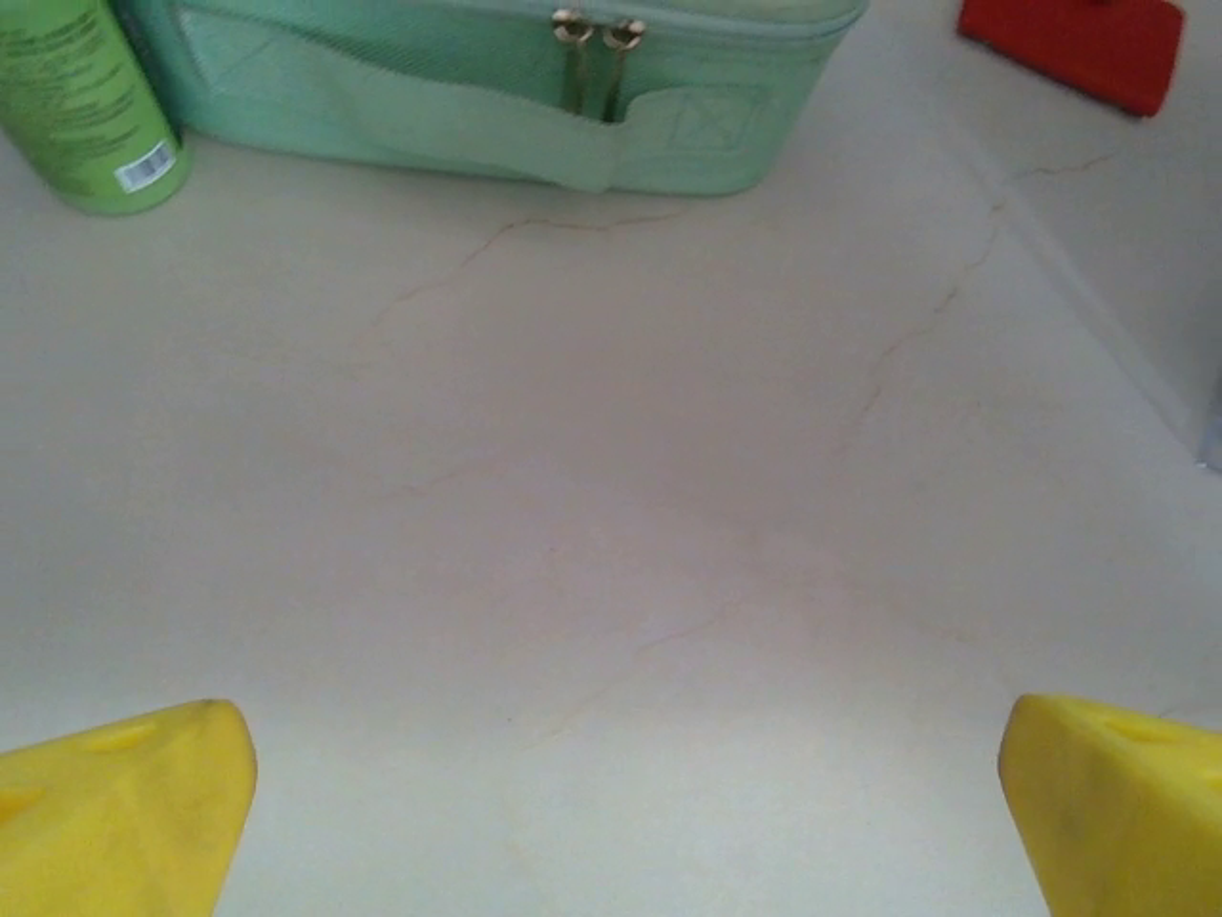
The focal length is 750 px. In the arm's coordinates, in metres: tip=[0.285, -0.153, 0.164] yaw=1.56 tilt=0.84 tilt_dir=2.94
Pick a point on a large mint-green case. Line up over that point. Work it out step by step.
Large mint-green case: at (440, 85)
Where the gripper would land: (522, 746)
Error right in the picture ≈ -0.039 m
Error up in the picture ≈ 0.194 m
Picture right, in the arm's axes = (cos(yaw), sin(yaw)) = (cos(1.56), sin(1.56)) = (0.011, 1.000)
Picture up, in the arm's axes = (-sin(yaw), cos(yaw)) = (-1.000, 0.011)
Move = error right · picture right + error up · picture up = -0.039 · (0.011, 1.000) + 0.194 · (-1.000, 0.011) = (-0.194, -0.037) m
Goal = tip + move = (0.285, -0.153) + (-0.194, -0.037) = (0.091, -0.190) m
Length of the move = √((-0.194)² + (-0.037)²) = 0.197 m
Lined up before moving (within 0.02 m)? 0.197 ≥ 0.02, so no
